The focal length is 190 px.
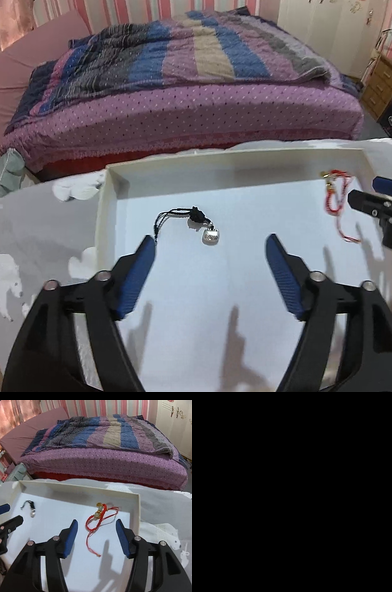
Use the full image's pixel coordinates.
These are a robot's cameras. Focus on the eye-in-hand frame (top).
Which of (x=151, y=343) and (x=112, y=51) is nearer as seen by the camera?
(x=151, y=343)

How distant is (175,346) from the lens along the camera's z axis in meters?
0.139

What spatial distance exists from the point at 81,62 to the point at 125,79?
1.914ft

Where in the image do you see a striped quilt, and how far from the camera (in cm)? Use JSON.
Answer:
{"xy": [178, 67], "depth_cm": 75.0}

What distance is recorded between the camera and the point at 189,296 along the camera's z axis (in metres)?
0.162

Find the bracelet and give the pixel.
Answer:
(335, 199)

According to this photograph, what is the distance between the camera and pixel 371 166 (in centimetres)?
17.9

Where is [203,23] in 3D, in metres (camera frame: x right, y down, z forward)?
(0.031, -1.471, 1.174)

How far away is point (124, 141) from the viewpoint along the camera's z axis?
85.5 cm

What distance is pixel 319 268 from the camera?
16.2 cm

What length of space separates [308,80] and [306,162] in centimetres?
85.3

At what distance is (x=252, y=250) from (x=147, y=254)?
113 mm

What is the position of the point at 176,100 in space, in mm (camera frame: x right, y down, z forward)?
(-83, -390, 732)

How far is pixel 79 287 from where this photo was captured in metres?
0.072

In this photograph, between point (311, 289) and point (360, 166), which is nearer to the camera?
point (311, 289)

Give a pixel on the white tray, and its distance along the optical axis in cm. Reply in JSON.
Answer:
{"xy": [228, 166], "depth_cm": 19.9}

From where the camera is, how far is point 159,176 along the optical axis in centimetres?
20.2

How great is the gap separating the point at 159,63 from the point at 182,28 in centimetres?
65.5

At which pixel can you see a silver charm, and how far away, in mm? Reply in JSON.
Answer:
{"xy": [210, 235], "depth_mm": 186}

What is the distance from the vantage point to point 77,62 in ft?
2.923

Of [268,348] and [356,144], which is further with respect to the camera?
[356,144]
